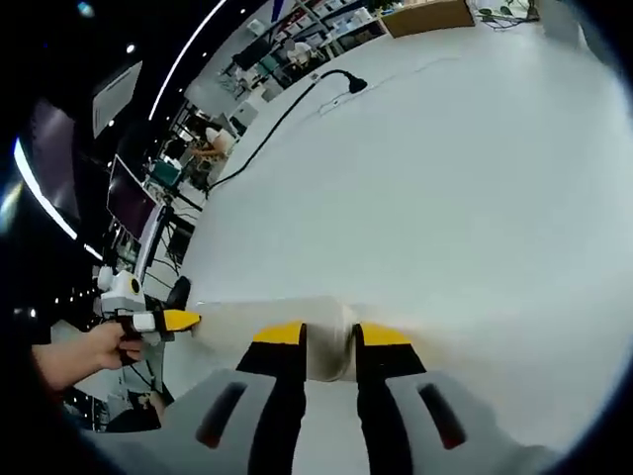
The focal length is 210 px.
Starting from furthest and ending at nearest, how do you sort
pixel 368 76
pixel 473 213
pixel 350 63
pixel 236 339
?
pixel 350 63, pixel 368 76, pixel 236 339, pixel 473 213

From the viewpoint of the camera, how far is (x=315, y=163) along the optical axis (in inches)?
10.93

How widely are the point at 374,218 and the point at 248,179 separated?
0.329 m

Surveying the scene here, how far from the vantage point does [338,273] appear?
0.170 meters

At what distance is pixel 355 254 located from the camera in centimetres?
16.9

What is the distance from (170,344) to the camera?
1.054 ft

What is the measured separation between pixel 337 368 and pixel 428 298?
2.82 inches

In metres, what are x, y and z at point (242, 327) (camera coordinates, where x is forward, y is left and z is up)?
(0.159, 0.074, -0.084)

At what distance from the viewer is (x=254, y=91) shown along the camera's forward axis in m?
3.153

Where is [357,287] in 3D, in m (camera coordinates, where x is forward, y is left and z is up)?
(0.153, -0.023, -0.043)

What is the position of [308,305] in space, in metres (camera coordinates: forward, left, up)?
(0.132, 0.013, -0.049)

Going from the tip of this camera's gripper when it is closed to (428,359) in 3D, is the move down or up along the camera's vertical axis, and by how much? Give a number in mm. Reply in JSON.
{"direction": "down", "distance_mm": 23}

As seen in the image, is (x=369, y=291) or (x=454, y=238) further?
(x=369, y=291)

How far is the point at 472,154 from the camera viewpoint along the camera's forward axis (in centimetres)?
14.2

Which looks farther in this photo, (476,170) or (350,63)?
(350,63)

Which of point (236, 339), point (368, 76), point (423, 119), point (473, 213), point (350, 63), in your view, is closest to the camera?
point (473, 213)

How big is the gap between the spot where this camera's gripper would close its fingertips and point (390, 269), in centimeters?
4.7

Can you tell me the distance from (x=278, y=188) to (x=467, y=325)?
11.36 inches

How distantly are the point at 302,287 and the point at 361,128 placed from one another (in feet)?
0.705

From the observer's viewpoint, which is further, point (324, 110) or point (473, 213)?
point (324, 110)

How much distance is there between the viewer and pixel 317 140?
0.311 meters

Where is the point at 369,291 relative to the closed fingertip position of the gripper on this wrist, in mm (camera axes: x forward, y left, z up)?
(19, -19, 11)

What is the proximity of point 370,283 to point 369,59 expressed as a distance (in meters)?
0.580

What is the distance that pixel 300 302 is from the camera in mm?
138

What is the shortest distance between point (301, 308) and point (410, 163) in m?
0.157

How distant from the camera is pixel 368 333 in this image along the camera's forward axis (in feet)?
0.316

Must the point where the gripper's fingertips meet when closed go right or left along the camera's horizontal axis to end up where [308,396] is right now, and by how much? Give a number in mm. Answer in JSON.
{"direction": "left", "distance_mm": 26}
